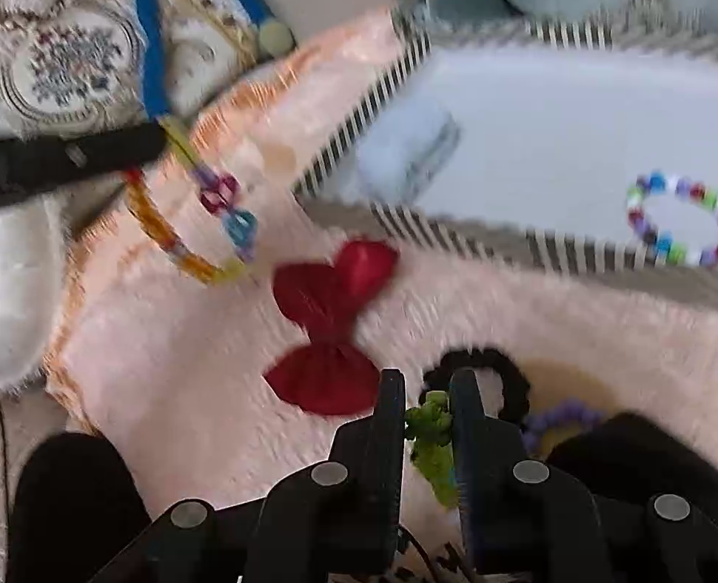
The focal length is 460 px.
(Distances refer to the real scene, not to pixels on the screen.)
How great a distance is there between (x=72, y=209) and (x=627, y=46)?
0.74 m

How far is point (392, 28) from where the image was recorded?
1.609 ft

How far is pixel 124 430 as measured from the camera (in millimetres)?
307

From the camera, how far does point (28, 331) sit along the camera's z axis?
51.2 centimetres

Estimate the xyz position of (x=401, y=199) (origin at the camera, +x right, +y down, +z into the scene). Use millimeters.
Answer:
(29, -64, 311)

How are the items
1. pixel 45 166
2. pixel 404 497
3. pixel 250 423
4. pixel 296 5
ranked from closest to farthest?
pixel 45 166 < pixel 404 497 < pixel 250 423 < pixel 296 5

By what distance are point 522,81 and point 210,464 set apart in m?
0.38

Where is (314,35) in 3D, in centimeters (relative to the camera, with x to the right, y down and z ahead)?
(-9.1, -45.5, 72.7)

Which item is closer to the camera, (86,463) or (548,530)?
(548,530)

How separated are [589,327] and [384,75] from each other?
285 mm

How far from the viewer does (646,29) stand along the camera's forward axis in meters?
0.29

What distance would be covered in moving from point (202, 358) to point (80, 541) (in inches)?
6.63

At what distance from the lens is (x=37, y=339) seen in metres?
0.52

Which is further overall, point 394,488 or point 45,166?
point 45,166

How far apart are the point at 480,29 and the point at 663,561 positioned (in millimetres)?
422

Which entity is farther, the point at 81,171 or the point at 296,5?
the point at 296,5

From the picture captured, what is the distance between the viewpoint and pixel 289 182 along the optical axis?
41.5 cm

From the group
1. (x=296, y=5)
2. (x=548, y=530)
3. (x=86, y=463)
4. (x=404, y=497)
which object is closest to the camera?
(x=548, y=530)

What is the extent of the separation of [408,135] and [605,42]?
19.1 centimetres

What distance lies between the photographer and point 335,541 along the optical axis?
0.228 ft

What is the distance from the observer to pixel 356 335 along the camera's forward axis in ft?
0.87

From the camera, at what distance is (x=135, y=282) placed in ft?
1.41

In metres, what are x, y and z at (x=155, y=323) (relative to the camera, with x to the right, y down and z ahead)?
(-0.156, 0.026, 0.326)
